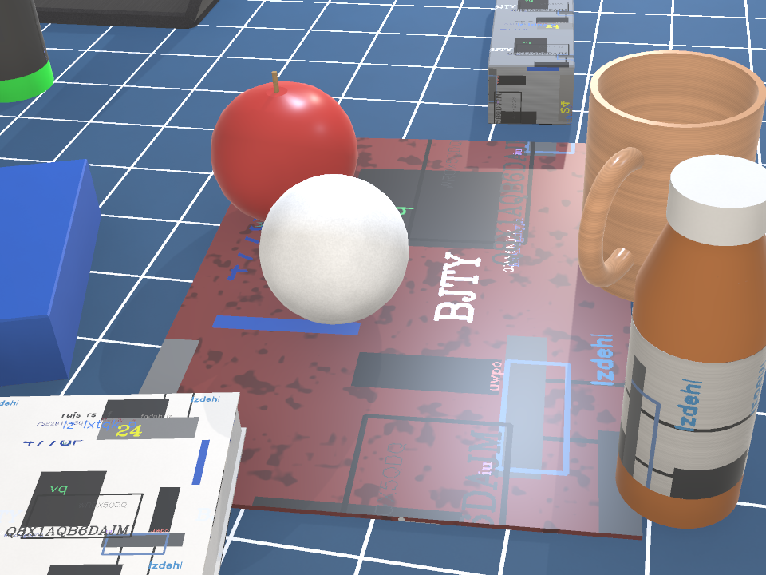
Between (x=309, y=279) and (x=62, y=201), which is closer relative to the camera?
(x=309, y=279)

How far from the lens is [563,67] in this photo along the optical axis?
0.592m

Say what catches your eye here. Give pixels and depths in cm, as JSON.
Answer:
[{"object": "ball", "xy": [333, 249], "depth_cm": 43.3}, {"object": "mug", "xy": [654, 148], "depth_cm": 43.0}]

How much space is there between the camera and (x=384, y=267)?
443mm

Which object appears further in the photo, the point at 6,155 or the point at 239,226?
the point at 6,155

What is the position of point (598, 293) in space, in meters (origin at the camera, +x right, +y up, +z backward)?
(0.097, -0.003, -0.483)

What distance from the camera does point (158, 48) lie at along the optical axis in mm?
732

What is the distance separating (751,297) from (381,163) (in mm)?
298

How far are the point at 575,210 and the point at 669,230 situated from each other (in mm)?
214

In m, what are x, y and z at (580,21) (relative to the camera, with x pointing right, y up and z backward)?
(0.133, 0.179, -0.727)

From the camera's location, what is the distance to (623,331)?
1.512 ft

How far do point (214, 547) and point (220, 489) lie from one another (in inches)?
0.84

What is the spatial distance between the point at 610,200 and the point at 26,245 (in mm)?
256

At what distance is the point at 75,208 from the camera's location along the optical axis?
1.659 feet

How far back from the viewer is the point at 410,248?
0.520 metres

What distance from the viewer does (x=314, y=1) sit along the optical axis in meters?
0.783

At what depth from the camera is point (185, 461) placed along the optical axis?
386mm

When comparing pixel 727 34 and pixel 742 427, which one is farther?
pixel 727 34
